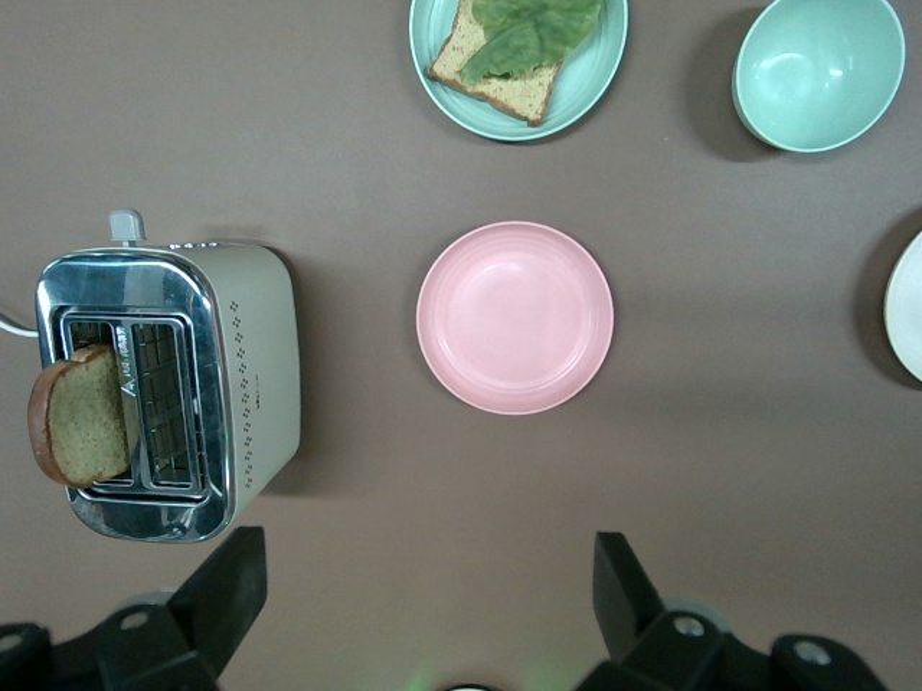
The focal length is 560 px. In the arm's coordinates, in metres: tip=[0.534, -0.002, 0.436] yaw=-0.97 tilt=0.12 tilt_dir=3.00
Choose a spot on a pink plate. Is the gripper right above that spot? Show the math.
Pink plate: pixel (513, 310)
Going straight down, the gripper lands at: (490, 336)
Error right in the picture ≈ 0.024 m
Error up in the picture ≈ 0.028 m
Picture right, in the arm's axes = (cos(yaw), sin(yaw)) = (cos(-0.97), sin(-0.97)) = (0.565, -0.825)
Picture up, in the arm's axes = (-sin(yaw), cos(yaw)) = (0.825, 0.565)
Move = error right × picture right + error up × picture up = 0.024 × (0.565, -0.825) + 0.028 × (0.825, 0.565) = (0.037, -0.004) m
Target = tip + move = (0.534, -0.002) + (0.037, -0.004) = (0.571, -0.006) m
Distance to move = √(0.037² + (-0.004)²) = 0.037 m
Lined up (within 0.02 m)? 0.037 ≥ 0.02, so no
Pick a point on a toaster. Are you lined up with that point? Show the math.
Toaster: pixel (193, 317)
Going straight down, the gripper lands at: (490, 336)
Error right in the picture ≈ -0.220 m
Error up in the picture ≈ 0.044 m
Picture right, in the arm's axes = (cos(yaw), sin(yaw)) = (cos(-0.97), sin(-0.97)) = (0.565, -0.825)
Picture up, in the arm's axes = (-sin(yaw), cos(yaw)) = (0.825, 0.565)
Move = error right × picture right + error up × picture up = -0.220 × (0.565, -0.825) + 0.044 × (0.825, 0.565) = (-0.088, 0.206) m
Target = tip + move = (0.534, -0.002) + (-0.088, 0.206) = (0.446, 0.204) m
Distance to move = √((-0.088)² + 0.206²) = 0.224 m
Lined up (within 0.02 m)? 0.224 ≥ 0.02, so no
